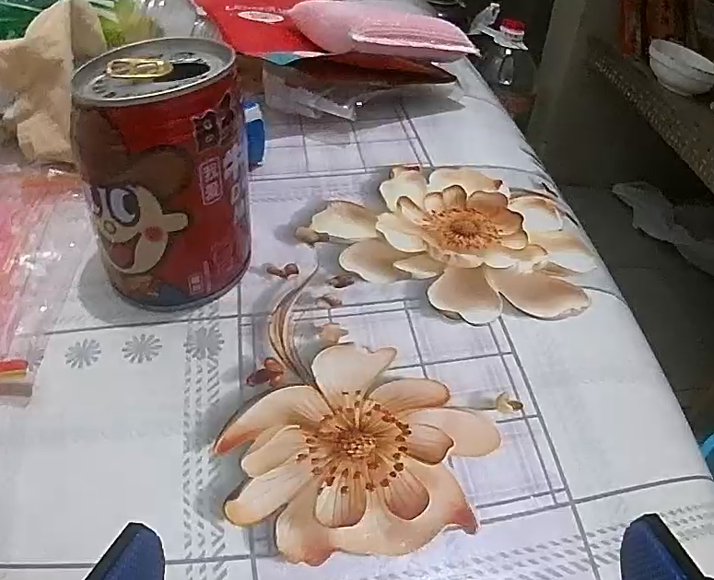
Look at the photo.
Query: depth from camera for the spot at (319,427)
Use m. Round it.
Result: About 0.18 m
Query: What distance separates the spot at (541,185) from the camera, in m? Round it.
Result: About 0.30 m
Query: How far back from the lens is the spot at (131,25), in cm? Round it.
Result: About 35 cm
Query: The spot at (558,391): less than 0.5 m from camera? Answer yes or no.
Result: Yes
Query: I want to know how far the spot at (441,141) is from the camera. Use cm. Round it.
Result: About 33 cm
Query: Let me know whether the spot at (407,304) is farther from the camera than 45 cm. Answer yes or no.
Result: No
